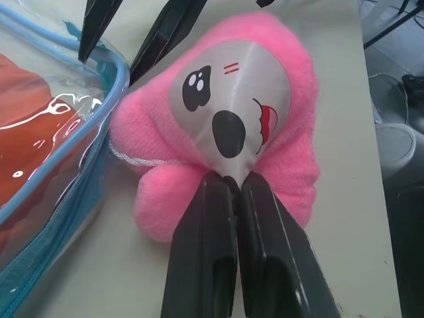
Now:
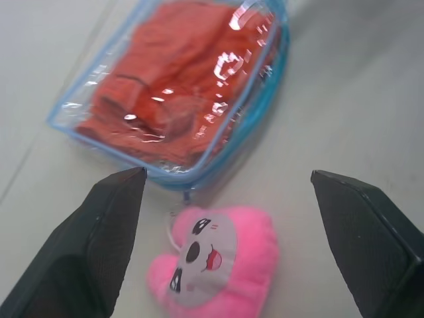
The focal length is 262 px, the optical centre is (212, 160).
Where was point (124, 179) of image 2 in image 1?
on the gripper
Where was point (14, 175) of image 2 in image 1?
out of view
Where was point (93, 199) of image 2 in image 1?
on the gripper
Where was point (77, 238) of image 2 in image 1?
on the gripper
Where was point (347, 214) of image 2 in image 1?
on the gripper
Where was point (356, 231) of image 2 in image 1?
on the gripper
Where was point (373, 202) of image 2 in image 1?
on the gripper
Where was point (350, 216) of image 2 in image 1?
on the gripper
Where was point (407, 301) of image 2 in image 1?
on the gripper
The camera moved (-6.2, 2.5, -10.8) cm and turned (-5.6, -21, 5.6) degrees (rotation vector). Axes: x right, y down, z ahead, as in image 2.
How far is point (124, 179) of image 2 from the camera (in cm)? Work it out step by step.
In image 1: it moves with the camera, so can't triangulate
Depth ~ 7.8 cm
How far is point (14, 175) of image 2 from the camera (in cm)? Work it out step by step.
In image 1: out of view, so can't triangulate
Depth ~ 32.4 cm
